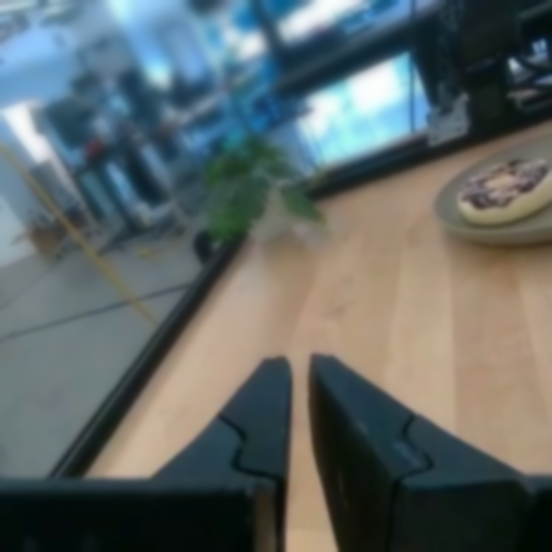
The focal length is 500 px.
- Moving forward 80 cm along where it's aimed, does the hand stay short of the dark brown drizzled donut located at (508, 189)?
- no
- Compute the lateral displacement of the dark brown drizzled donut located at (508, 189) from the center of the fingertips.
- right 21.4 cm
